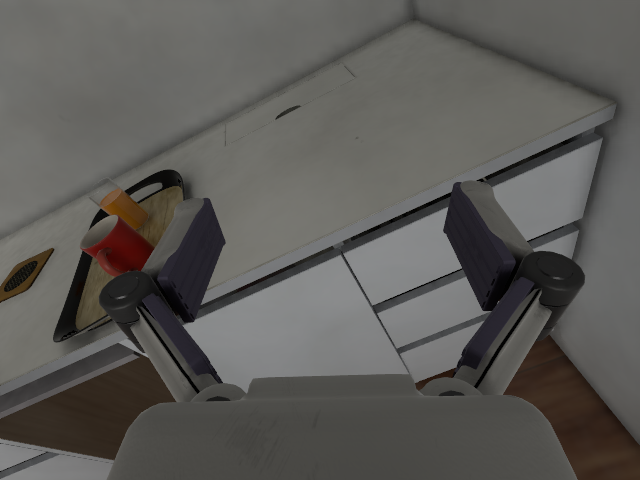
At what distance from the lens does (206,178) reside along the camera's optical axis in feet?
2.483

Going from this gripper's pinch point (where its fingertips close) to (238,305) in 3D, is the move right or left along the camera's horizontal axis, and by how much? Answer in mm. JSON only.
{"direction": "left", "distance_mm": 143}

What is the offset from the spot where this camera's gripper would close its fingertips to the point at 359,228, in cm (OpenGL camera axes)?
(5.4, 0.6, -34.2)

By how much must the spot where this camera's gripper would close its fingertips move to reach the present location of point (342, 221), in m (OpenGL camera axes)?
(0.029, 0.016, -0.344)

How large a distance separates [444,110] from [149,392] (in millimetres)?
1215

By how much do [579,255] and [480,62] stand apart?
16.85 inches

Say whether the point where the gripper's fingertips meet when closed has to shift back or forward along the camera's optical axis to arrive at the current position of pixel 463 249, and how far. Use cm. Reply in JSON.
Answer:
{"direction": "back", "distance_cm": 1.8}

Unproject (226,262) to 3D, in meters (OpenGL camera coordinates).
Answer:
(-0.153, -0.037, -0.526)

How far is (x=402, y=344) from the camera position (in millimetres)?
768

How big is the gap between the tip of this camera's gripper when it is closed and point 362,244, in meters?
0.379

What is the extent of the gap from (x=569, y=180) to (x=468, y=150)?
18.2cm

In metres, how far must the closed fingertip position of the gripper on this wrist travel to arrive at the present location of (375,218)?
0.344

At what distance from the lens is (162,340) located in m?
0.082

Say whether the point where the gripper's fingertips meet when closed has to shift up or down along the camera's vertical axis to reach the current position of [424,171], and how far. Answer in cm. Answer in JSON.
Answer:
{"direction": "up", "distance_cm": 9.1}

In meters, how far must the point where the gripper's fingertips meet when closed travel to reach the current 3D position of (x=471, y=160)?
0.396

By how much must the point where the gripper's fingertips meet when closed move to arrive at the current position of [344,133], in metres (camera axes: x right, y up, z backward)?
(0.044, 0.201, -0.504)

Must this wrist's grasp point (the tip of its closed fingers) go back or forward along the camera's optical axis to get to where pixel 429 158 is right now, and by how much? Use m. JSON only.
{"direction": "forward", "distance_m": 0.357}

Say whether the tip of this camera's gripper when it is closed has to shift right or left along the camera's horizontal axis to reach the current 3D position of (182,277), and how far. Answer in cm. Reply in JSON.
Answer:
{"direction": "left", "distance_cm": 5.0}

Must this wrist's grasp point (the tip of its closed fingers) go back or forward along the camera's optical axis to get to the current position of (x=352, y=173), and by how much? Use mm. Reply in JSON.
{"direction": "forward", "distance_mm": 410}

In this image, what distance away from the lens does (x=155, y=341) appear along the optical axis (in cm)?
8.8
